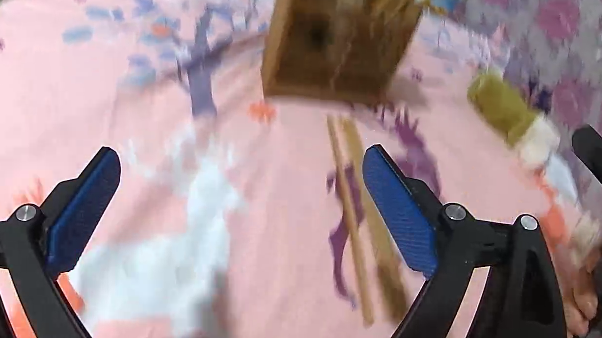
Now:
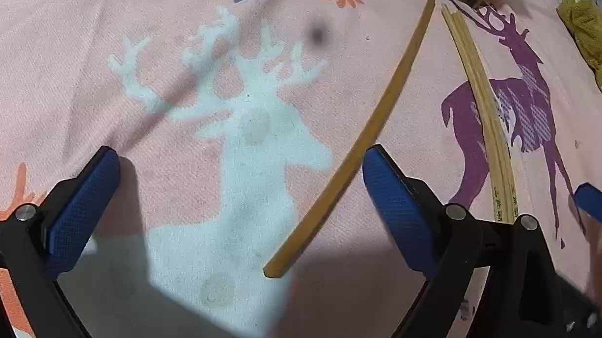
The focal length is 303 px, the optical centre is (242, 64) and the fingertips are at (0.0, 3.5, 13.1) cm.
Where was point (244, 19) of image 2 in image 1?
[199, 130]
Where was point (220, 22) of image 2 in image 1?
[185, 131]
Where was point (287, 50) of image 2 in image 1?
[225, 149]
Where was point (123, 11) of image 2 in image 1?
[126, 122]
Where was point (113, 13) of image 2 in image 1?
[120, 122]
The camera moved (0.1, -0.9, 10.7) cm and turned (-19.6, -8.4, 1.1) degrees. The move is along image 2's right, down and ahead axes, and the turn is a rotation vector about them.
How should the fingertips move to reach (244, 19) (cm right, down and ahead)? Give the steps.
In image 1: (199, 130)
Lens distortion: small
Without the rotation = (199, 130) rotated by (19.6, 8.4, -1.1) degrees = (245, 25)
Shift in y = 25 - 19 = 6 px, too small to triangulate
Depth by eye ≈ 15.7 cm
Right of the camera = (x - centre x) * depth / focal length = (244 - 242) * 15.7 / 303 = 0.1 cm
Down from the camera = (y - centre y) * depth / focal length = (19 - 64) * 15.7 / 303 = -2.3 cm
Offset = (right, down, depth) - fingertips = (0.1, -2.3, 15.7) - (0.0, 3.5, 13.1) = (0.1, -5.8, 2.6) cm
Would closing now pinch that exact spot? no
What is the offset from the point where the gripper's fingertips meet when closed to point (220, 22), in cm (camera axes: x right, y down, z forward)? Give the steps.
In image 1: (185, 131)
Lens distortion: too large to triangulate
Depth by eye ≈ 15.5 cm
Right of the camera = (x - centre x) * depth / focal length = (220 - 242) * 15.5 / 303 = -1.1 cm
Down from the camera = (y - centre y) * depth / focal length = (22 - 64) * 15.5 / 303 = -2.1 cm
Offset = (right, down, depth) - fingertips = (-1.1, -2.1, 15.5) - (0.0, 3.5, 13.1) = (-1.1, -5.6, 2.4) cm
Would closing now pinch that exact spot? no
